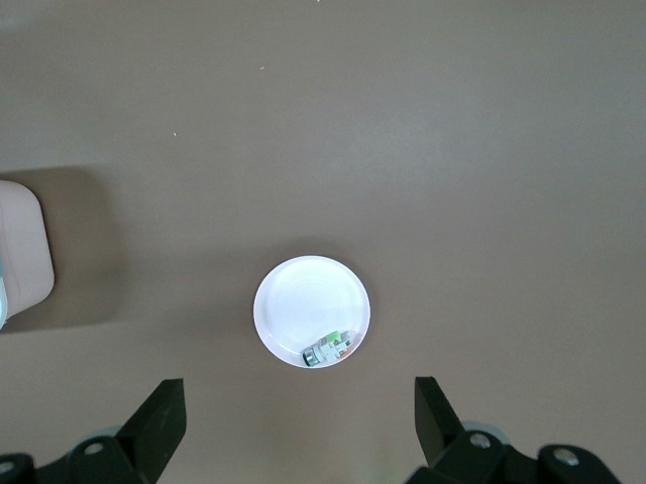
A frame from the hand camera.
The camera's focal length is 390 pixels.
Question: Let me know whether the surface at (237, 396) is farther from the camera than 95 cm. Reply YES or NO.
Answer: NO

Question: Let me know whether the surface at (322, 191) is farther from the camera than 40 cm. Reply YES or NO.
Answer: YES

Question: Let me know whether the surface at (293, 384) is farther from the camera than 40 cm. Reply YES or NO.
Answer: YES

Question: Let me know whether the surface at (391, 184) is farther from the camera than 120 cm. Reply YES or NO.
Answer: NO

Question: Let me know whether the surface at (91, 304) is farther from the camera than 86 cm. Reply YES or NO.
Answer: NO

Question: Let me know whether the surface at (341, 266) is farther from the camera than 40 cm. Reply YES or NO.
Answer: YES

